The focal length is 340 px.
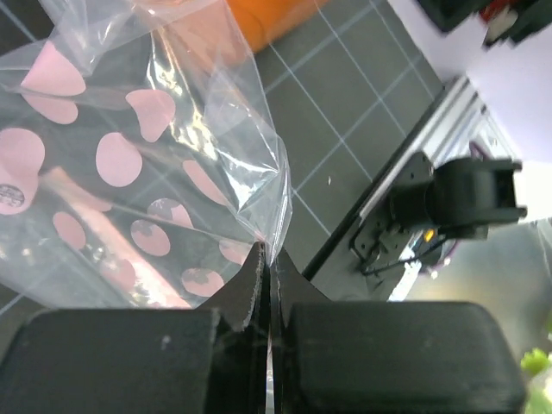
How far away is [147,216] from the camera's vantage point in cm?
29.9

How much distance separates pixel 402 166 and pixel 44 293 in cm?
43.9

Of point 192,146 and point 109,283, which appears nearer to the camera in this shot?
point 109,283

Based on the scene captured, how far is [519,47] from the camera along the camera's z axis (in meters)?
0.515

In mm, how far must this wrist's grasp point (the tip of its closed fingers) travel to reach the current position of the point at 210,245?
169

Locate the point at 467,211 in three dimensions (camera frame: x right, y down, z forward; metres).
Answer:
(0.192, 0.003, 0.339)

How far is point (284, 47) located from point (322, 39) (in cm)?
6.5

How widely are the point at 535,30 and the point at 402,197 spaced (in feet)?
1.025

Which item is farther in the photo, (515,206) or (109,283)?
(515,206)

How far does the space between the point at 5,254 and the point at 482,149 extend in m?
0.665

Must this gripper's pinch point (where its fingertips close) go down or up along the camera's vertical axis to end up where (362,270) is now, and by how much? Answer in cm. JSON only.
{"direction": "down", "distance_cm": 5.9}

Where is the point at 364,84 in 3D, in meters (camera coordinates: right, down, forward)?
(0.123, -0.175, 0.474)

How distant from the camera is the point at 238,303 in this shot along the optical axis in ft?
0.273

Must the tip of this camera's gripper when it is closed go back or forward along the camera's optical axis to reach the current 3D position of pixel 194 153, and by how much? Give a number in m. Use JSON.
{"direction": "forward", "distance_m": 0.163}

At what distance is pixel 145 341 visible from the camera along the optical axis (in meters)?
0.032

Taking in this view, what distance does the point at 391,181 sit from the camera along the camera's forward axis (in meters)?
0.463

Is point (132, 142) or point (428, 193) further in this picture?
point (428, 193)

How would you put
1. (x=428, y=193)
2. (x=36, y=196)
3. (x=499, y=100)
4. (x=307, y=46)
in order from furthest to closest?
(x=499, y=100) > (x=307, y=46) > (x=428, y=193) > (x=36, y=196)

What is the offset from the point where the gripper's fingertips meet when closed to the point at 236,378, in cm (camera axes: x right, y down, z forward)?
(-0.3, 1.0, -9.3)

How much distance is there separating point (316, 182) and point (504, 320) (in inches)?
16.52

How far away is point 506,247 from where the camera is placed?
58.6 cm

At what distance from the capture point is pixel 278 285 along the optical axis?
0.315 ft

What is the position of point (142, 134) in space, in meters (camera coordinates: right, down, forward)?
(-0.121, -0.068, 0.305)

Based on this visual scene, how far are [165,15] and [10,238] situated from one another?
0.723ft

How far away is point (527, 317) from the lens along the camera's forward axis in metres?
0.586

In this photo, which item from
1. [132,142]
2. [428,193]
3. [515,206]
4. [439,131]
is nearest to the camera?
[132,142]

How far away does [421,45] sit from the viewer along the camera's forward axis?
54.8 cm
